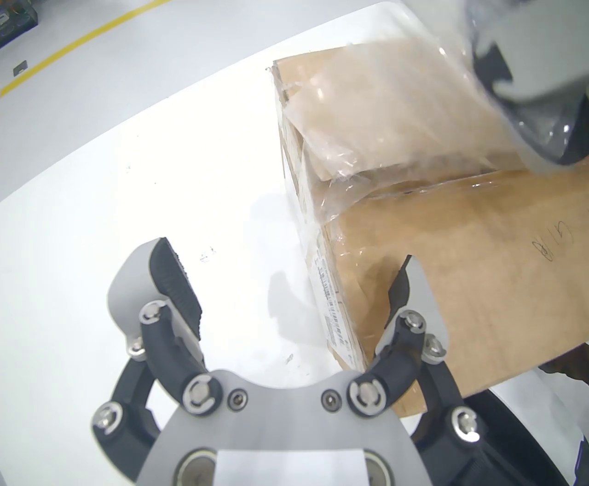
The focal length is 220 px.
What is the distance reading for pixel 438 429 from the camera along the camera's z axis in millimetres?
60

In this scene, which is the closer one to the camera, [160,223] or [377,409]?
[377,409]

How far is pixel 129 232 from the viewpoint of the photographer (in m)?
0.303

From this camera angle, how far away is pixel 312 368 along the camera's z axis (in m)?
0.257

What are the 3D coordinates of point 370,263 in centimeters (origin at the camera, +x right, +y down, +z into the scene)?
(5.0, 1.0, 12.9)

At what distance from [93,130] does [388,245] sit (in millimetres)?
1567

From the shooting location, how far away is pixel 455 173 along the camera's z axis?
14.0 centimetres

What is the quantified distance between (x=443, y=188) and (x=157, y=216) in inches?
13.10

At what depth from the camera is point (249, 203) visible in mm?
310

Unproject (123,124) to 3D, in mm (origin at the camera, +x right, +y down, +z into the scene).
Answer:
(-269, -201, 346)

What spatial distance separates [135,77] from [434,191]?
1689mm

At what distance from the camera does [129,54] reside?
1.231 metres

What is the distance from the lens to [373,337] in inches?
4.76

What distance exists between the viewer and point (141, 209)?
31.1 cm

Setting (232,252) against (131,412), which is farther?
(232,252)

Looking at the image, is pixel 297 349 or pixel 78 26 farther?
pixel 78 26

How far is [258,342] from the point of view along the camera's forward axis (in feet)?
0.872

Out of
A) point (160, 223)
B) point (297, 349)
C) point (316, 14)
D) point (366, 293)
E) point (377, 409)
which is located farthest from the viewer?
point (316, 14)

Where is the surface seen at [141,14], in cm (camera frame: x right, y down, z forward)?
(-100.1, -159.5, 134.3)

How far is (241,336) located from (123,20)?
2.245m

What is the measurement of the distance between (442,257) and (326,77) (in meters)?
0.147

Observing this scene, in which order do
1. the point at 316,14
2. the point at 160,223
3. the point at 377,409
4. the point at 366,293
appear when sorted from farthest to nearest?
the point at 316,14, the point at 160,223, the point at 366,293, the point at 377,409

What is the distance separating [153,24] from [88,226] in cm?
182.5
